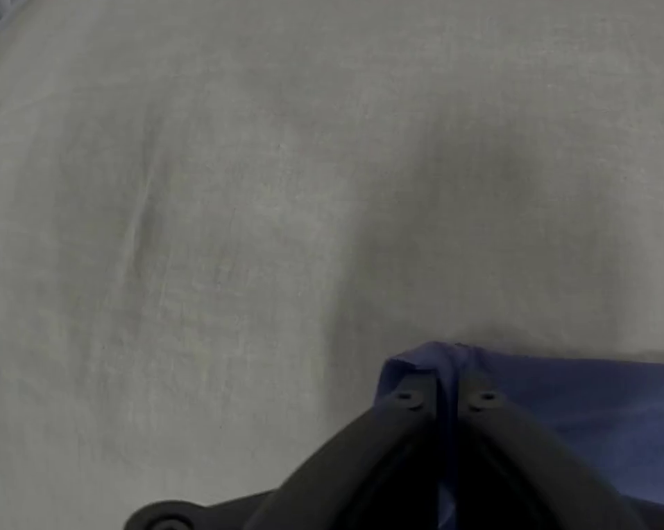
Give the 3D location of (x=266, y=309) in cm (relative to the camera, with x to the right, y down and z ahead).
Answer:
(-2.3, 1.6, 13.8)

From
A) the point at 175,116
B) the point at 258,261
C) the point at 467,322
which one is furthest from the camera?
the point at 175,116

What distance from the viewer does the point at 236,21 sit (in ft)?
0.661

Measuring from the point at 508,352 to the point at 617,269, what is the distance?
0.146ft

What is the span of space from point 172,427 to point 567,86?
203 millimetres

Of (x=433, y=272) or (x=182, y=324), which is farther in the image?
(x=182, y=324)

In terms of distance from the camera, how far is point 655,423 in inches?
3.41

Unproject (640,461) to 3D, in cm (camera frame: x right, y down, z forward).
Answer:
(8.7, 6.7, 8.6)

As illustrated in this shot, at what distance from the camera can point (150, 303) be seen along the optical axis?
0.156 meters

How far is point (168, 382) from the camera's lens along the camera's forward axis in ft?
0.470

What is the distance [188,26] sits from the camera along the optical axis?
217 mm

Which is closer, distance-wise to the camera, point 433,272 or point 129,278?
point 433,272

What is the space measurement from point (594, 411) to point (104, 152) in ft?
0.838

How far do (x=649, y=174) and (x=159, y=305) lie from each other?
0.634 feet

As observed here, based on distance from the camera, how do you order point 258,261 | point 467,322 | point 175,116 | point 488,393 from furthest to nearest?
point 175,116
point 258,261
point 467,322
point 488,393

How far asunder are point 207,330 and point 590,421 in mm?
132

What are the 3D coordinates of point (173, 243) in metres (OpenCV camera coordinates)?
(-0.067, -0.007, 0.161)

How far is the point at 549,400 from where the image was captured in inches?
4.01

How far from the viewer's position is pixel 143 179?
0.591 ft

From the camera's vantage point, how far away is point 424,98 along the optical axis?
0.142 metres

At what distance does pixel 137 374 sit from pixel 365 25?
0.185m

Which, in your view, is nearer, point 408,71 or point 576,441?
point 576,441

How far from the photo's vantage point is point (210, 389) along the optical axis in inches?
5.37
